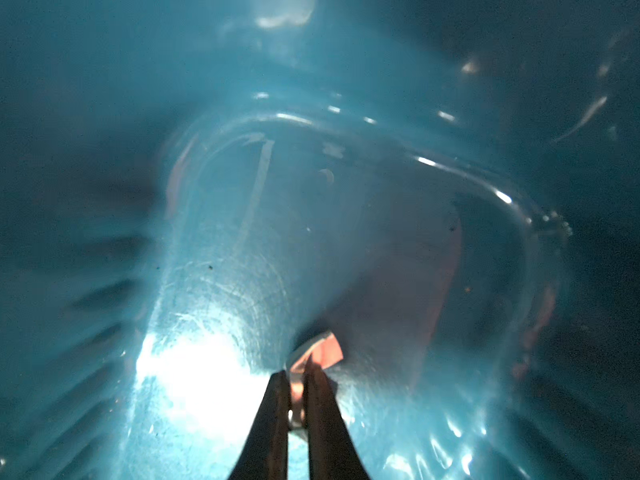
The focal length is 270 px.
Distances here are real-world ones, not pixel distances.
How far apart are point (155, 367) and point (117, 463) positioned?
4.3cm

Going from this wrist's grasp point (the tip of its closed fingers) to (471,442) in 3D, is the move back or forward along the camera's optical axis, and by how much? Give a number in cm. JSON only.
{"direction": "forward", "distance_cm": 1.8}

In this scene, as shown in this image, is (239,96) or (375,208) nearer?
(239,96)

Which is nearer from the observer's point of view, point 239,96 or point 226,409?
point 239,96

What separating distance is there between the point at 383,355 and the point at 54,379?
0.108 m

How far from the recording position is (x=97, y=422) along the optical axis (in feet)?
0.313

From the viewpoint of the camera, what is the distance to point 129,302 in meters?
0.090

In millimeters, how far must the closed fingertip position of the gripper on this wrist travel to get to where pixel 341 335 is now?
25

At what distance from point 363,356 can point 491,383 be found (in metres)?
0.050

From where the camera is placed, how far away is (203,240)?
0.309ft

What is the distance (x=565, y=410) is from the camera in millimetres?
91

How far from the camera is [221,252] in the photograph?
0.096 meters

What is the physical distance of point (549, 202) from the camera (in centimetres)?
9.4

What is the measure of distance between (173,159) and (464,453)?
0.151 metres

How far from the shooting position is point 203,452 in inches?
4.25

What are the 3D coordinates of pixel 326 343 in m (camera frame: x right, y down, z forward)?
(0.002, 0.036, 0.103)

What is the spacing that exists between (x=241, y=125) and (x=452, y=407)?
128 millimetres

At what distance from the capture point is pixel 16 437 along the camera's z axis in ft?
0.214

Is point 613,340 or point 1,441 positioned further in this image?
point 613,340

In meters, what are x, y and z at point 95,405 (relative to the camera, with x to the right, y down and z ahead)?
(-0.082, 0.056, 0.092)

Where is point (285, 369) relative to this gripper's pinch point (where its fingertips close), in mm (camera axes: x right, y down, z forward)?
(-5, -3, 8)

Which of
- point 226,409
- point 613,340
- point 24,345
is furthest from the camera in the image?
point 226,409

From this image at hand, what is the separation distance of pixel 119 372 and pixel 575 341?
0.158 meters

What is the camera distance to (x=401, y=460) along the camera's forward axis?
0.378 ft

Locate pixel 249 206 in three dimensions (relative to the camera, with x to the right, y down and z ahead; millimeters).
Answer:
(-26, -11, 94)

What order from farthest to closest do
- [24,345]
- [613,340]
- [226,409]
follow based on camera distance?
1. [226,409]
2. [613,340]
3. [24,345]

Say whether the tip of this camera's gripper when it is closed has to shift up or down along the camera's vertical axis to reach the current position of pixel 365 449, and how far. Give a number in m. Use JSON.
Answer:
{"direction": "down", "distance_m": 0.030}
